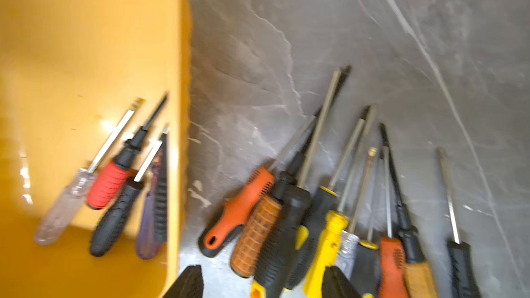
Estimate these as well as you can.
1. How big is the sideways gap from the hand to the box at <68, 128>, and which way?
15.7 centimetres left
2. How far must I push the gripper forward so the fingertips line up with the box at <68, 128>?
about 11.6 centimetres
